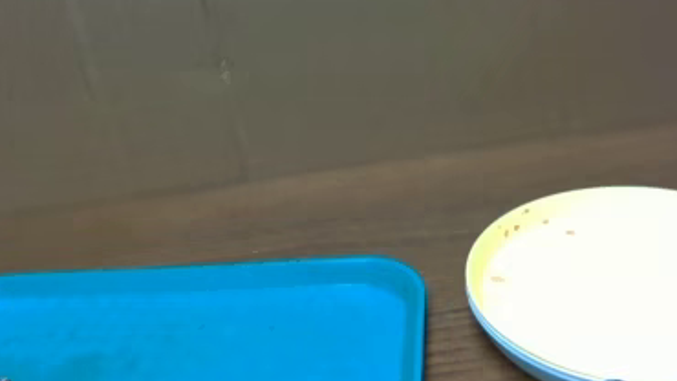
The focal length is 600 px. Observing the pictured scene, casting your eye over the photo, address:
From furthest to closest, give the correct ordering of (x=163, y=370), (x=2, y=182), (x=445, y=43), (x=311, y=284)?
(x=2, y=182) → (x=445, y=43) → (x=311, y=284) → (x=163, y=370)

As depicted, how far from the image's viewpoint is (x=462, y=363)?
35.0cm

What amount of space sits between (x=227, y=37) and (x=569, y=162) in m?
0.348

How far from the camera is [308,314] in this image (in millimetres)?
414

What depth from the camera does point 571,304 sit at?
372mm

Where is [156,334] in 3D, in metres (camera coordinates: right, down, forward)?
(-0.132, 0.104, 0.422)

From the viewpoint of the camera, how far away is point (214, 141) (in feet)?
2.113

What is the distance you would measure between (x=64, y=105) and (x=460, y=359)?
0.508 meters

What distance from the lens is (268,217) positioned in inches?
22.22

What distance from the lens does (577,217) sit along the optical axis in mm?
428

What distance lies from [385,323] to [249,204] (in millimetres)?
250

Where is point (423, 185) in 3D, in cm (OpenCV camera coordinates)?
(7.8, -0.4, 55.8)

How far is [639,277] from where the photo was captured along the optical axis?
38.4 cm

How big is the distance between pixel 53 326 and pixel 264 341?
0.185 meters

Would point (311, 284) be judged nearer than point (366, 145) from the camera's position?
Yes

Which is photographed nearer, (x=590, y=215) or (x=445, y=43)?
(x=590, y=215)

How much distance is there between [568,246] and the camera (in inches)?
16.46

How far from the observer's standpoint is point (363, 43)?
0.589 m

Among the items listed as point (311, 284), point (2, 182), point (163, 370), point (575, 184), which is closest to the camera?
point (163, 370)

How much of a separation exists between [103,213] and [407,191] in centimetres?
33.6

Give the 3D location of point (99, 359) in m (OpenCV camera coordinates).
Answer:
(-0.168, 0.119, 0.406)

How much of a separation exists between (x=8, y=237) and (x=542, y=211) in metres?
0.550

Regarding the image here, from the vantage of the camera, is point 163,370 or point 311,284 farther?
point 311,284
